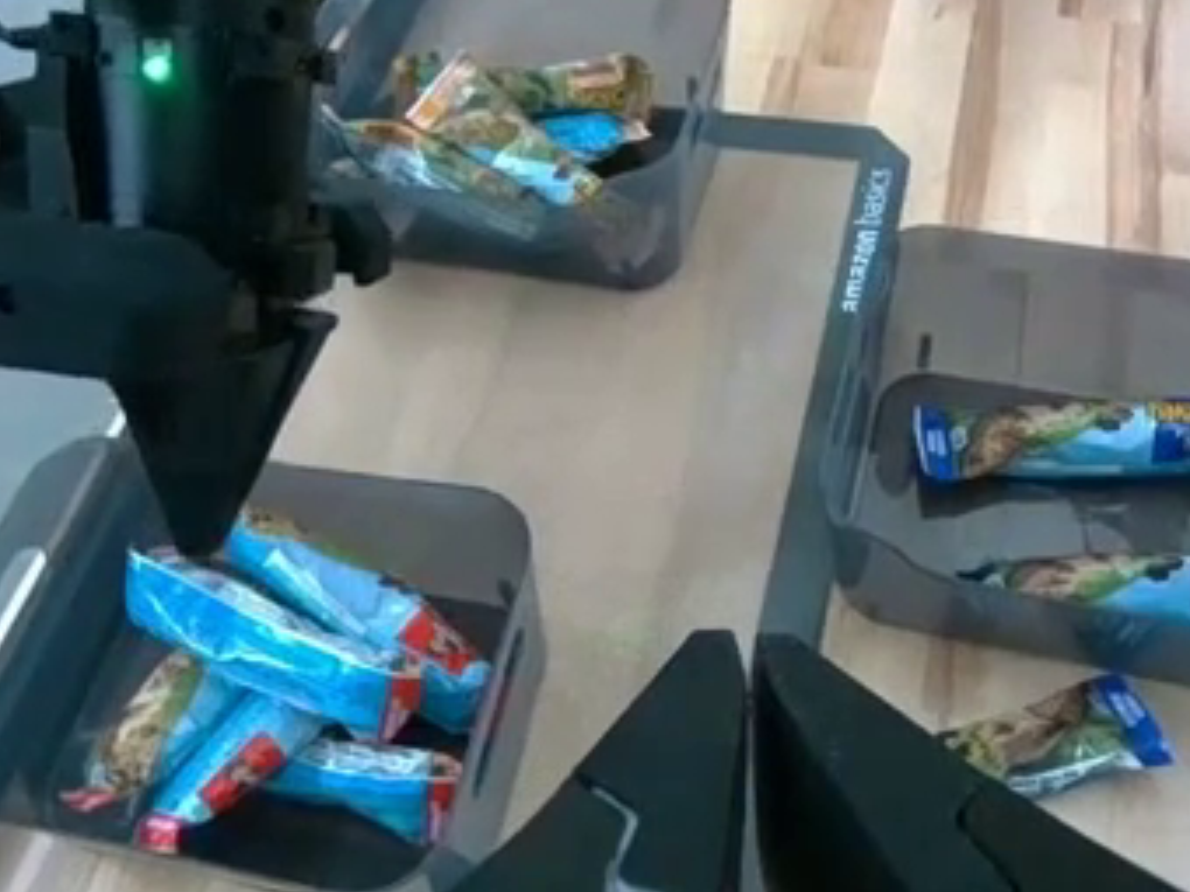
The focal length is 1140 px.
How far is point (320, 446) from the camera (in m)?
0.51
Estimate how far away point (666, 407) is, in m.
0.50
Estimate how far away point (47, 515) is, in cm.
41.8
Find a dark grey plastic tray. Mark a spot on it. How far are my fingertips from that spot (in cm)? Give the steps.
Where the fingertips would meet: at (744, 681), depth: about 11.0 cm
Dark grey plastic tray: at (1006, 320), depth: about 45.6 cm
Forward = object depth - fingertip depth = 45.6 - 11.0 = 34.6 cm
Right of the fingertips: about 13.8 cm
Down from the fingertips: about -8.5 cm
Total distance = sqrt(forward^2 + right^2 + down^2) = sqrt(34.6^2 + 13.8^2 + (-8.5)^2) = 38.2 cm
